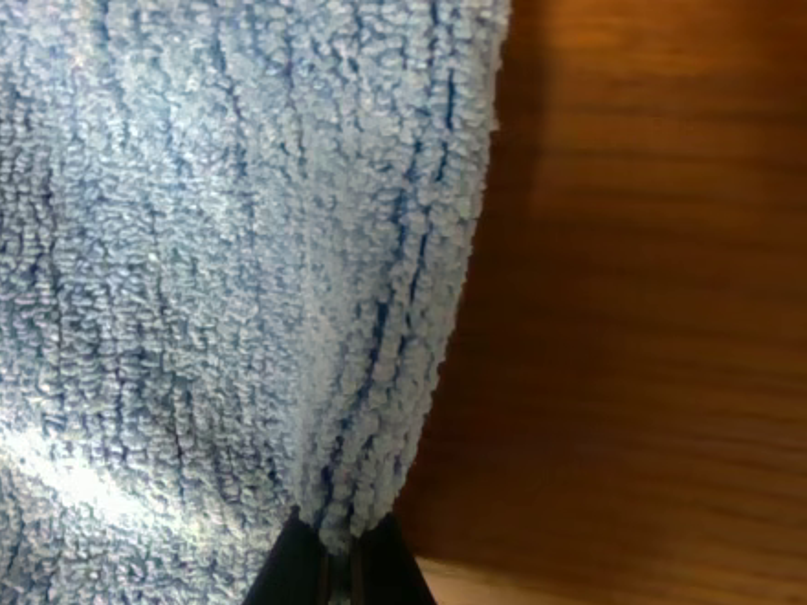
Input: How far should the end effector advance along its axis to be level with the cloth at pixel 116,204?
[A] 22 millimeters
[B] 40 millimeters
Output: A
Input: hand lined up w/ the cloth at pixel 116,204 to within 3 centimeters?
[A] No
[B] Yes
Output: A
